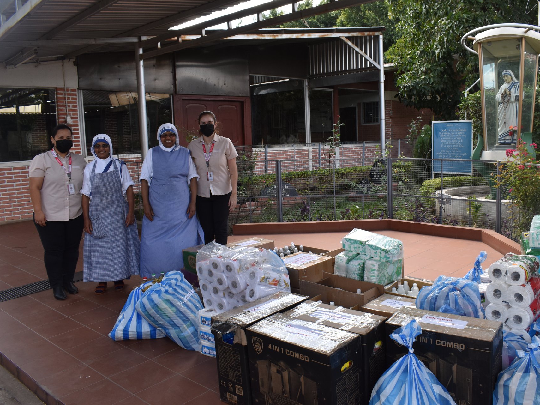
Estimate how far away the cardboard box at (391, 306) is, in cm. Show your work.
Opposite edges: (361, 310), (415, 300)
Real span ≈ 36.9 cm
Span in the image = √((415 − 361)² + (310 − 300)²) = 55 px
Focal length ≈ 480 px
Distance = focal length × real span ÷ span in the image = 480 × 36.9 ÷ 55 = 322.0 cm
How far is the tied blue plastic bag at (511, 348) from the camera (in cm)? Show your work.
Opposite edges: (508, 331), (508, 367)
Real span ≈ 19.6 cm
Span in the image = 367 − 331 = 36 px
Distance = focal length × real span ÷ span in the image = 480 × 19.6 ÷ 36 = 261.3 cm
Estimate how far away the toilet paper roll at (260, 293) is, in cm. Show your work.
Opposite edges: (245, 299), (280, 287)
Real span ≈ 25.6 cm
Span in the image = √((280 − 245)² + (299 − 287)²) = 37 px
Distance = focal length × real span ÷ span in the image = 480 × 25.6 ÷ 37 = 332.1 cm
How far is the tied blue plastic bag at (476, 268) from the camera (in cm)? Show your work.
Opposite edges: (483, 250), (471, 280)
Real span ≈ 23.6 cm
Span in the image = √((483 − 471)² + (280 − 250)²) = 32 px
Distance = focal length × real span ÷ span in the image = 480 × 23.6 ÷ 32 = 354.0 cm
